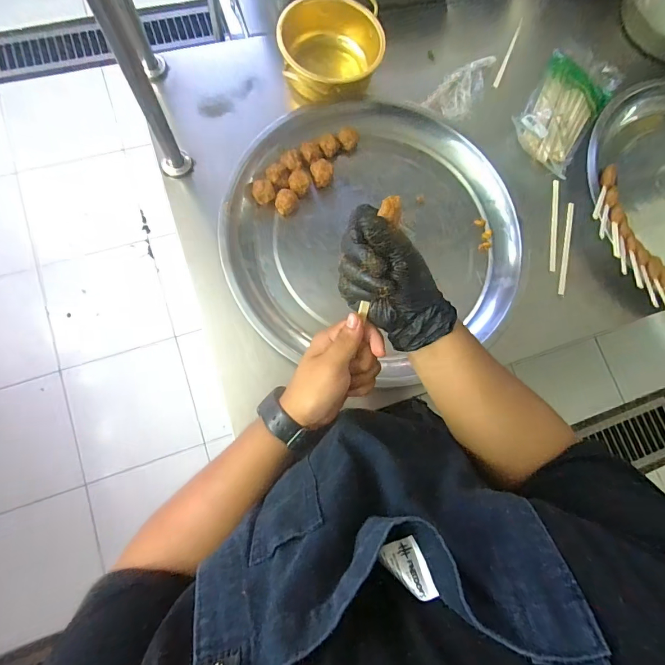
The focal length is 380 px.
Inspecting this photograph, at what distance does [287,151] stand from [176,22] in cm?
88.2

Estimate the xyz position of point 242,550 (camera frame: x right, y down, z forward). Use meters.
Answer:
(-0.061, 0.148, 0.258)

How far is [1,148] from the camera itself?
167.1cm

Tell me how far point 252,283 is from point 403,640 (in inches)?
18.77

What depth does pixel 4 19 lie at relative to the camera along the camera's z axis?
159.2 centimetres

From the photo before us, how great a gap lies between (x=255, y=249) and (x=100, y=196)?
4.188ft

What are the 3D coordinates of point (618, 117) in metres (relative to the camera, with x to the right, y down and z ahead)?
(0.530, -0.399, 0.700)

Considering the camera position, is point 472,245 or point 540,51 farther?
point 540,51

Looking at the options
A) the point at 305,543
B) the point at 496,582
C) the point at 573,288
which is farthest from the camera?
the point at 573,288

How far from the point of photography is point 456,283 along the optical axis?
2.103 feet

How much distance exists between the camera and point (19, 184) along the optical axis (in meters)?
1.494

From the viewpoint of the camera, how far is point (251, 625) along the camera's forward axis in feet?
0.663

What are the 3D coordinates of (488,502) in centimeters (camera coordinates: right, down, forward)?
(10.6, 11.5, 25.6)

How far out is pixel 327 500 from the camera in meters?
0.270

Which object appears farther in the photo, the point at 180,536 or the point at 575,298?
the point at 575,298

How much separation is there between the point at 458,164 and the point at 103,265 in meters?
1.338

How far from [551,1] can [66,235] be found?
1.637 m

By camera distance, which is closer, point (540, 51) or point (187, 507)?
point (187, 507)

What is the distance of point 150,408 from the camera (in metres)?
1.406

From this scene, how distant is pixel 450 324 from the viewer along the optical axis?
351mm

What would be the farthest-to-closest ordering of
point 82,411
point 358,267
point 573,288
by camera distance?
point 82,411 → point 573,288 → point 358,267

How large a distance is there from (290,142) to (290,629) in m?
0.629

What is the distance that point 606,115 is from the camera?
0.700 meters
